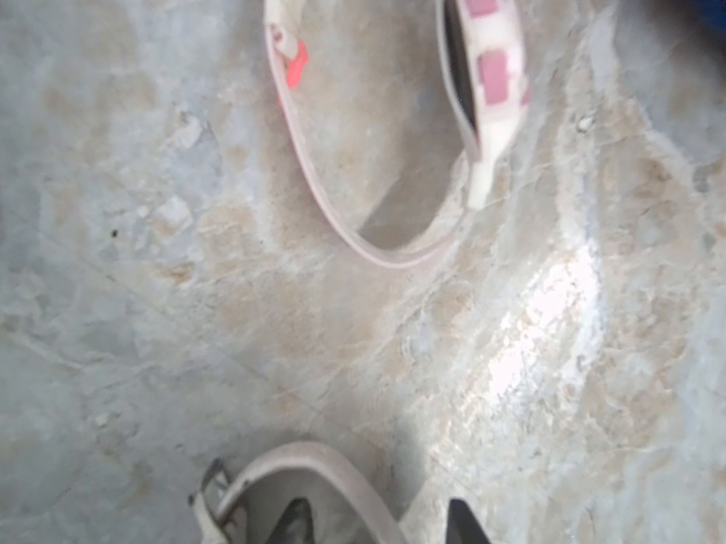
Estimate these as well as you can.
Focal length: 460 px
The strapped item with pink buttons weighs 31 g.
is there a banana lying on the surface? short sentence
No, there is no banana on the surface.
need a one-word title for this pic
Straps
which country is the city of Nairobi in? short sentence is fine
Nairobi is in Kenya.
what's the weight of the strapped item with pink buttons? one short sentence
It weighs 31 g.
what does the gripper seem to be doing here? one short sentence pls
It seems to be moving in to pick up a strapped item from the surface.
How far must the arm move sideways so the gripper is aligned with the pale-strapped watch located at (365,504), in mm? Just the number. Positive means right.
-3
